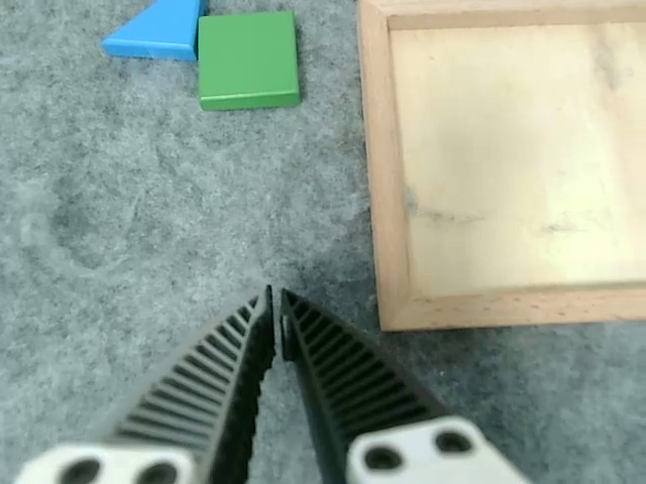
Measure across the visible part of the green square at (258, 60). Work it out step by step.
Actual size ≈ 3.0 cm
Edge pixels: (199, 64), (296, 58)
Apparent size = √((296 − 199)² + (64 − 58)²) = 97 px
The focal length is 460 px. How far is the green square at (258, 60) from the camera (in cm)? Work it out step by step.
Depth = focal length × actual size ÷ apparent size = 460 × 3.0 ÷ 97 = 14.2 cm
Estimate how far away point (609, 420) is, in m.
0.14
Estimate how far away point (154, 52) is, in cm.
14.6
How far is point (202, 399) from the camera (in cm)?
8.4
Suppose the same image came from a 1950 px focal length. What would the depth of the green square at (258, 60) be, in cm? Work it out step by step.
Depth = focal length × actual size ÷ apparent size = 1950 × 3.0 ÷ 97 = 60.3 cm
